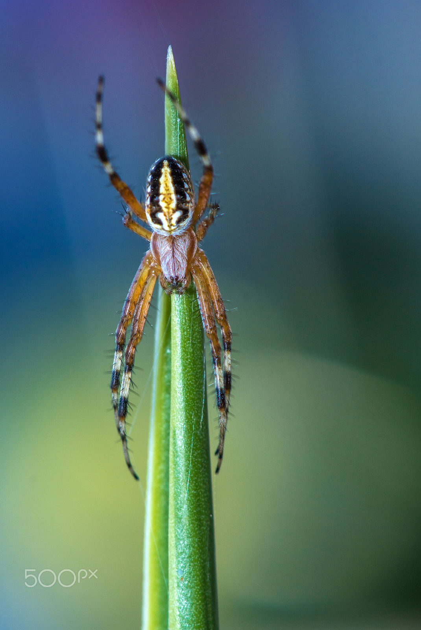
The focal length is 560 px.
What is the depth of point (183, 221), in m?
0.031
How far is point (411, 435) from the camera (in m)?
0.043
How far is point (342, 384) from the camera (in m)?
0.047
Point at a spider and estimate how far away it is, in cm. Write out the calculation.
Location: (168, 262)
Endpoints: (158, 79), (218, 470)
Size in pixels = sqrt((218 - 158)**2 + (470 - 79)**2) = 396 px
Physical size ~ 2.3 cm
Depth = focal length * physical size / size in pixels = 560 * 2.3 / 396 = 3.3 cm
